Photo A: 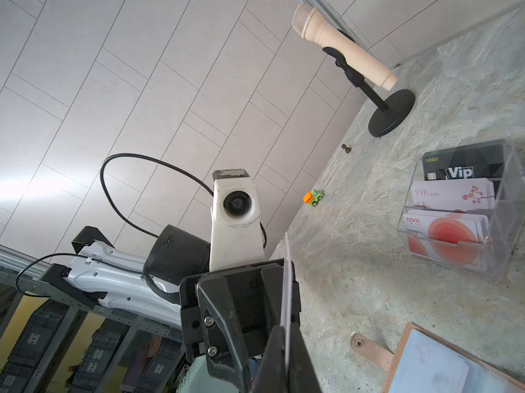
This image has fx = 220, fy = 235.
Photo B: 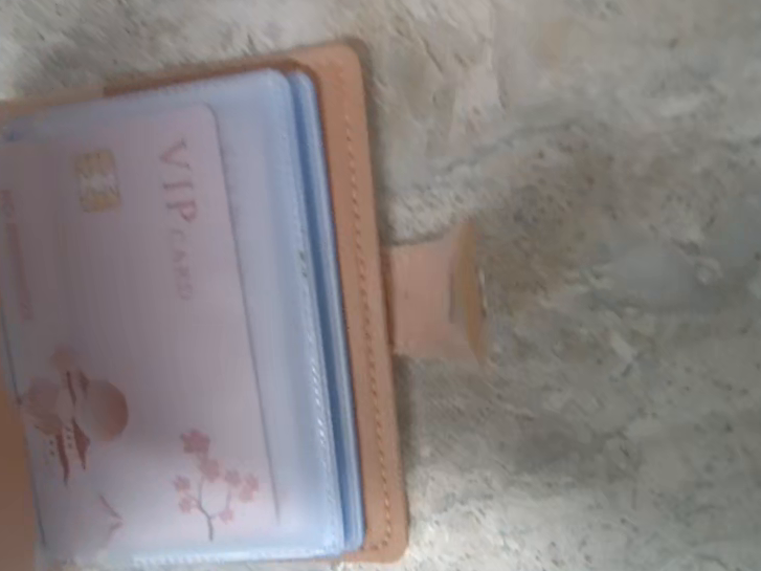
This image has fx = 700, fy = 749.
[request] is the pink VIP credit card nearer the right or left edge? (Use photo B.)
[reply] left
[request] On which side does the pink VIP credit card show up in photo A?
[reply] right
